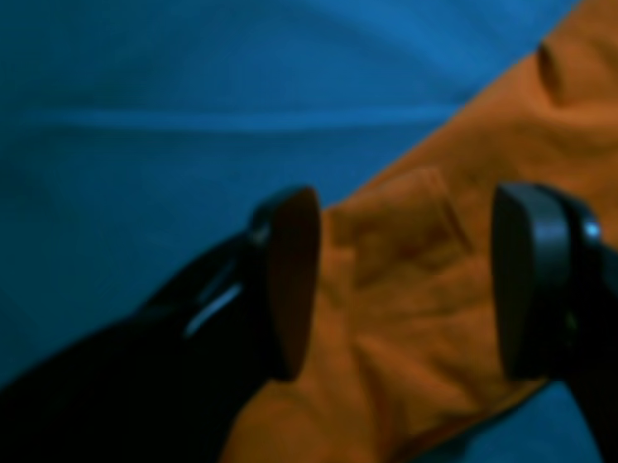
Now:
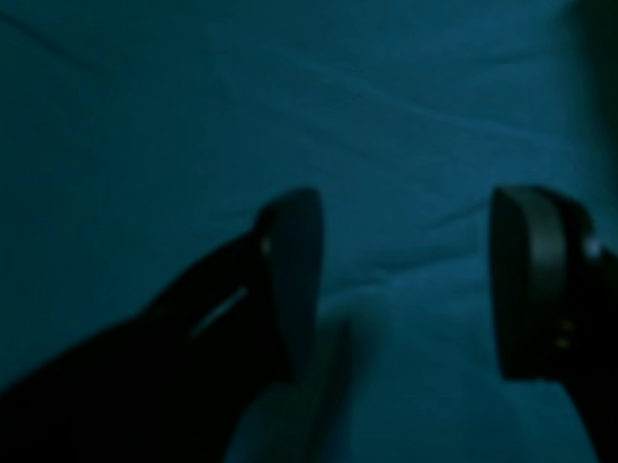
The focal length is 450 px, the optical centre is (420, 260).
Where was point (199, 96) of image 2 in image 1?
hidden
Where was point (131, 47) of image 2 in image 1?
hidden
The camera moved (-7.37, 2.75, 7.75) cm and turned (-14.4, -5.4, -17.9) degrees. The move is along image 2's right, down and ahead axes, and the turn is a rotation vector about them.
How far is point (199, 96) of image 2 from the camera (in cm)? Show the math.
In image 1: hidden, so can't triangulate
Estimated depth ~ 16.8 cm
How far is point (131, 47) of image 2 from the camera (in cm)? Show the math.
In image 1: hidden, so can't triangulate
Estimated depth ~ 17.0 cm
